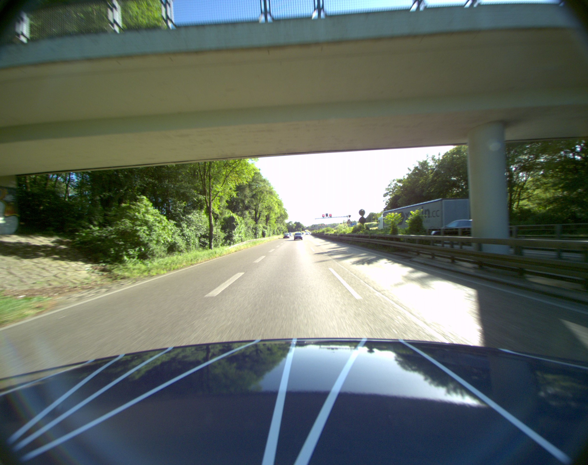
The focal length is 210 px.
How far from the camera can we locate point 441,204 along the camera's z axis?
20.0 m

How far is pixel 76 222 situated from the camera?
508 inches

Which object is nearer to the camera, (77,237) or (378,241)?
(77,237)

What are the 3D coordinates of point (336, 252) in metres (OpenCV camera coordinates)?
(3.15, 1.36, 15.78)

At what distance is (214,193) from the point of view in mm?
22056

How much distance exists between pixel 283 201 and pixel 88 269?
53.7 metres

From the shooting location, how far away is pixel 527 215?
75.4 ft

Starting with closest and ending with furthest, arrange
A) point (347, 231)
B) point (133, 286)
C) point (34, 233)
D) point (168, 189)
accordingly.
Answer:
point (133, 286)
point (34, 233)
point (168, 189)
point (347, 231)

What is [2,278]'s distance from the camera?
734cm

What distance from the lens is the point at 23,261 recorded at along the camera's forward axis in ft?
28.1

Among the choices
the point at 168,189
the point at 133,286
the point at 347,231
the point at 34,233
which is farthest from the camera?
the point at 347,231

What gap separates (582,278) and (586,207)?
21.7 metres

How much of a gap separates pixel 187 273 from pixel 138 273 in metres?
3.31

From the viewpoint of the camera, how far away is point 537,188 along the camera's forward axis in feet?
86.5

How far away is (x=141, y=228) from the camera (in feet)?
41.0

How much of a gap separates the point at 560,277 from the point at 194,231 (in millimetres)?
21102

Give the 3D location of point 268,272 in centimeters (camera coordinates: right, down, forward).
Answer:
(-115, 162, 886)

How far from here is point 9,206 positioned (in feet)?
33.7

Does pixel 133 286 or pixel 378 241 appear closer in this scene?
pixel 133 286

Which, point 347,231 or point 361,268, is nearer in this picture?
point 361,268

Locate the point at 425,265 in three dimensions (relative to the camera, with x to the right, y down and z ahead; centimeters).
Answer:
(563, 133, 894)

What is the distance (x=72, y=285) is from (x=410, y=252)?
625 inches

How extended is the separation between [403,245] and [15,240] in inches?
755
